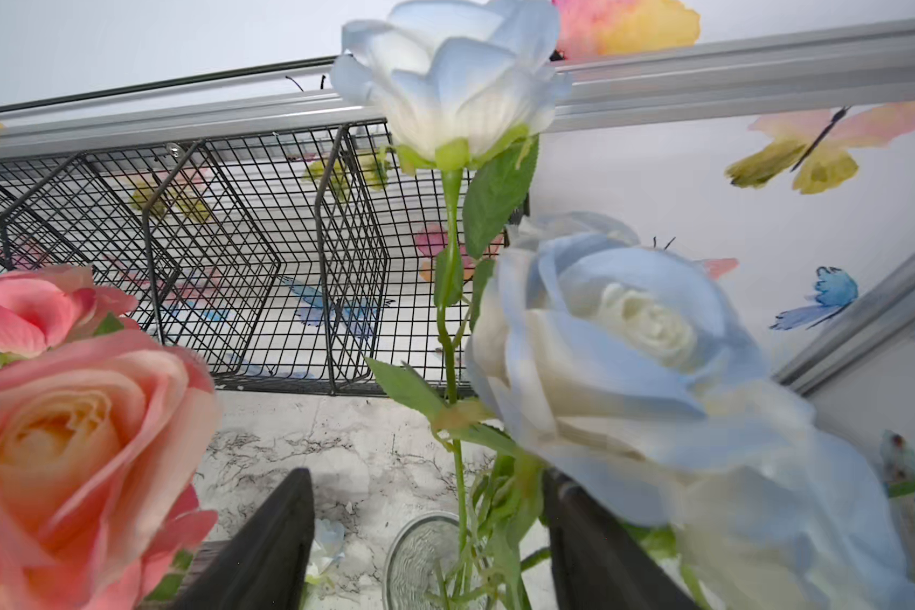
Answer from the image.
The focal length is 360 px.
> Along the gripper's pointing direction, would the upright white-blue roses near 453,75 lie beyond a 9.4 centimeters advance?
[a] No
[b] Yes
[a] No
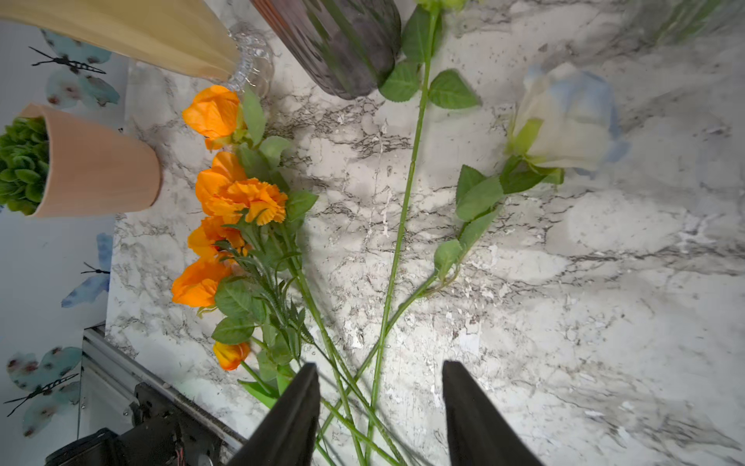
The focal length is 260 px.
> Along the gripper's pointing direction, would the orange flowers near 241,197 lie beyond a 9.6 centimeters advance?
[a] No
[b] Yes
[b] Yes
